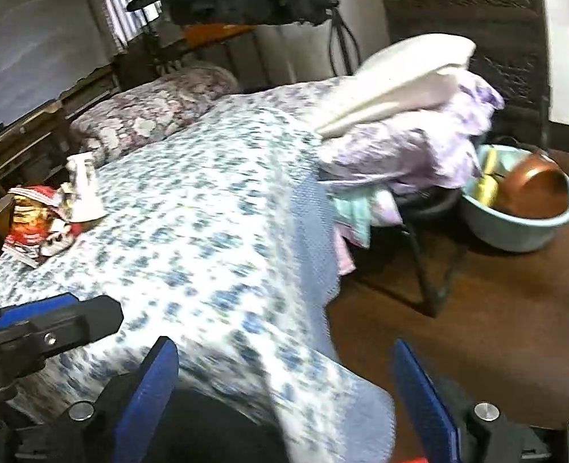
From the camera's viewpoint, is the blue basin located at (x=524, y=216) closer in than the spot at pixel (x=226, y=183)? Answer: Nope
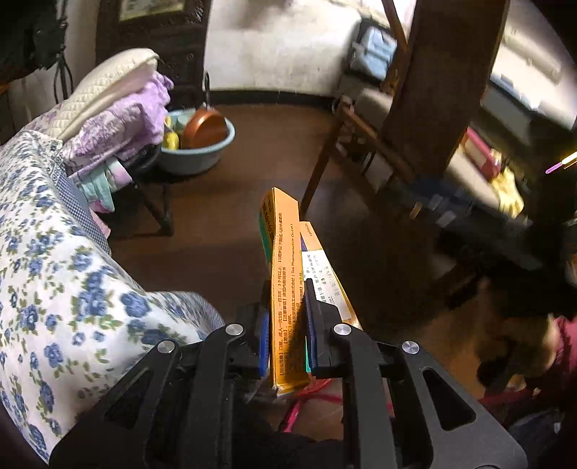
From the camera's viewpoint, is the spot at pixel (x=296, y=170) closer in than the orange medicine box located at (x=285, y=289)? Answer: Nope
